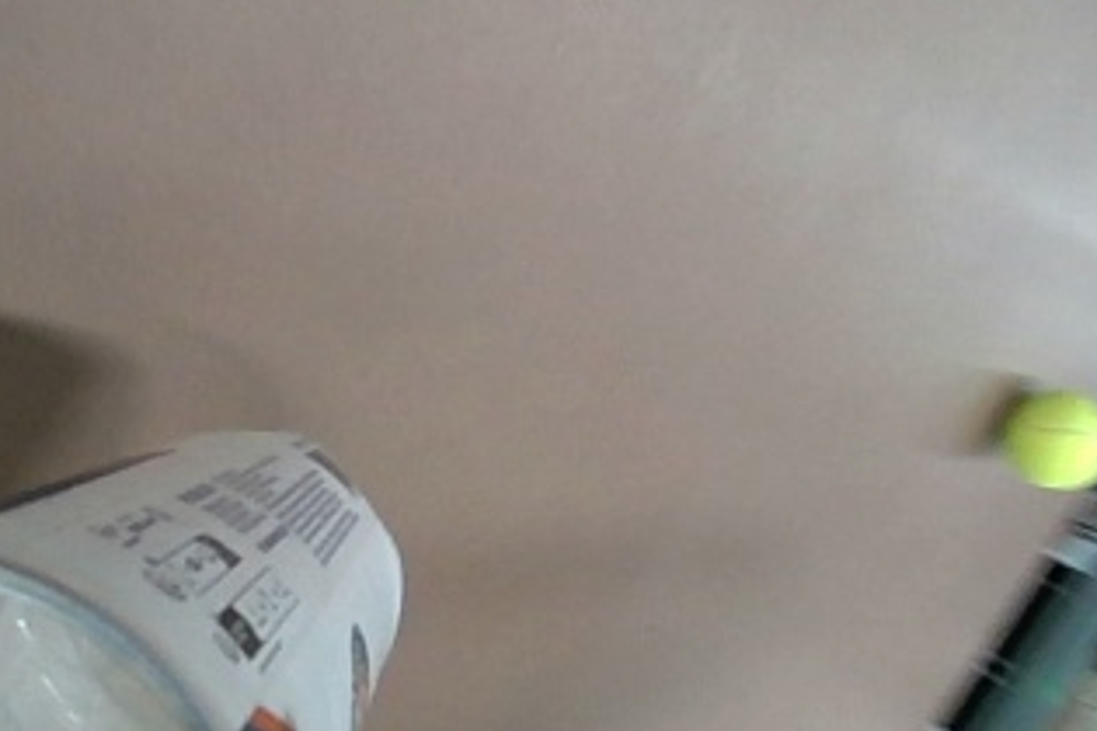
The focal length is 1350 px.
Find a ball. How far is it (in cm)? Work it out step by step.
Position in the image: (1060, 433)
Opposite edges: (1062, 391), (1062, 489)
Apparent size = 489 - 391 = 98 px
Real size ≈ 6.6 cm
Depth = focal length * real size / apparent size = 1350 * 6.6 / 98 = 90.9 cm
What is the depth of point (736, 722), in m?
0.842
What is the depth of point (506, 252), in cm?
43.7
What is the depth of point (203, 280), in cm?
35.3
